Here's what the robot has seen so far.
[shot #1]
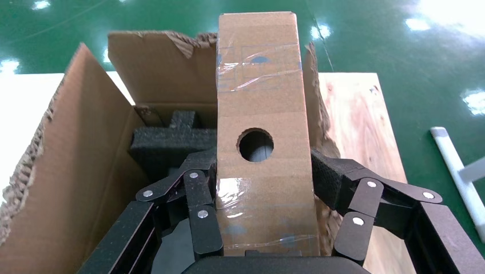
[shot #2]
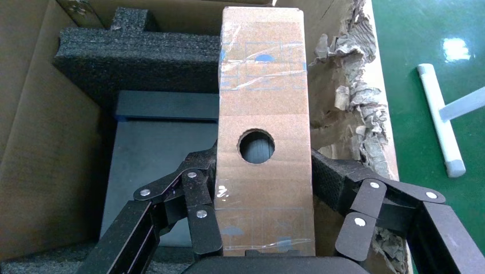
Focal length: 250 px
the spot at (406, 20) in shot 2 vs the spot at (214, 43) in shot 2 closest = the spot at (214, 43) in shot 2
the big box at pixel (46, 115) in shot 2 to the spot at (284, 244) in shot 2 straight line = 332 mm
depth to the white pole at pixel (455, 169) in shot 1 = 1346 mm
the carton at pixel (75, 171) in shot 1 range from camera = 315 mm
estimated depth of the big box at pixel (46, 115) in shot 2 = 304 mm
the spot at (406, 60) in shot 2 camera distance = 1432 mm
